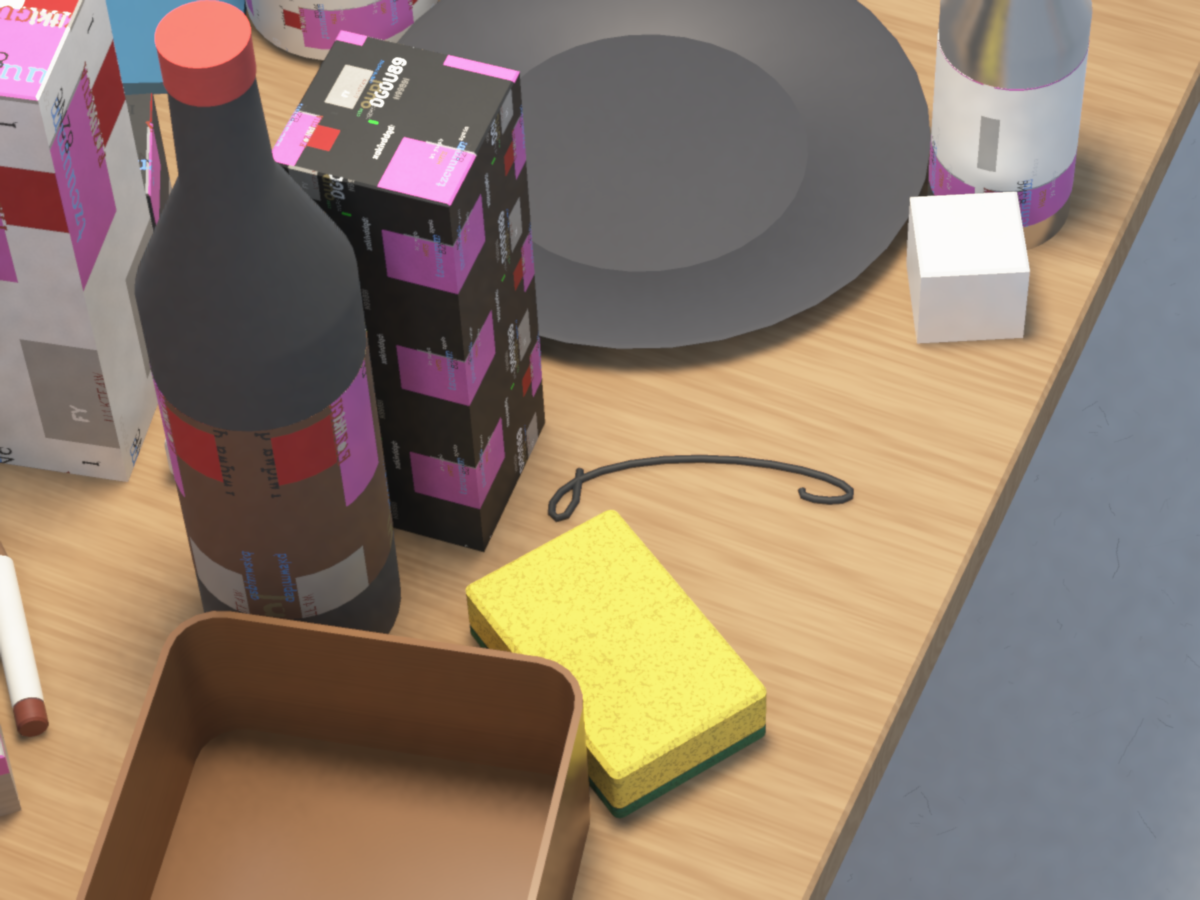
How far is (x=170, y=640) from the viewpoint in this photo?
1162mm

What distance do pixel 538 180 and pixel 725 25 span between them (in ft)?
0.392

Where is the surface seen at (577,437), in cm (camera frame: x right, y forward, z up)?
(-0.9, 130.9, 0.5)

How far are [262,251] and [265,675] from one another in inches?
7.33

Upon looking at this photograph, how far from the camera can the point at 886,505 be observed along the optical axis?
1282mm

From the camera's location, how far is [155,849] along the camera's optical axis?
3.859 ft

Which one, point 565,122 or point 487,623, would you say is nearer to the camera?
point 487,623

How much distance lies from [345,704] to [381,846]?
53 millimetres

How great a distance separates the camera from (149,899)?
117.7cm

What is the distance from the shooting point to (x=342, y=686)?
46.74 inches

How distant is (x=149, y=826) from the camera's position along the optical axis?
1164 millimetres

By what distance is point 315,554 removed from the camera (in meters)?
1.182

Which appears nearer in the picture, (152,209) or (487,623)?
(487,623)

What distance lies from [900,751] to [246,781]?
31.72 inches

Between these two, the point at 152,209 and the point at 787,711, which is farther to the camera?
the point at 152,209

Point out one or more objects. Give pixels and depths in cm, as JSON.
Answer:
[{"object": "bottle", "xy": [261, 356], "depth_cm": 109.4}, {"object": "sponge", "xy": [624, 658], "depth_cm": 120.5}]

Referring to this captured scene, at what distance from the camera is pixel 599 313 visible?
1.333m

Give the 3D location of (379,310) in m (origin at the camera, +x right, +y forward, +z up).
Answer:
(-0.079, 1.178, 0.050)
